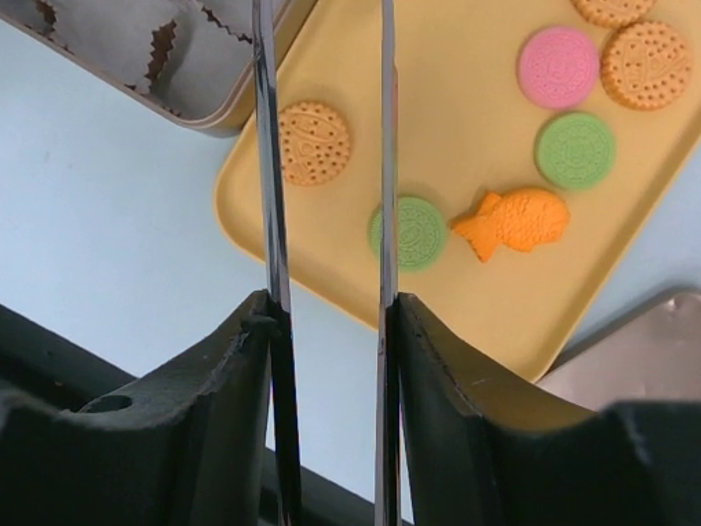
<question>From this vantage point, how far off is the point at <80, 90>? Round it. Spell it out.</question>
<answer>thirty-one centimetres</answer>
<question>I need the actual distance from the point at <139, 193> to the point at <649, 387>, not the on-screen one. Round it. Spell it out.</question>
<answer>thirty-two centimetres</answer>
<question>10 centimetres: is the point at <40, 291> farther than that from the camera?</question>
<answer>yep</answer>
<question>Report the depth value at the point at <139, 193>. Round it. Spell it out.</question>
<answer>thirty-two centimetres</answer>
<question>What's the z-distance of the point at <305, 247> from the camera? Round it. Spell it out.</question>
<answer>thirty-two centimetres</answer>
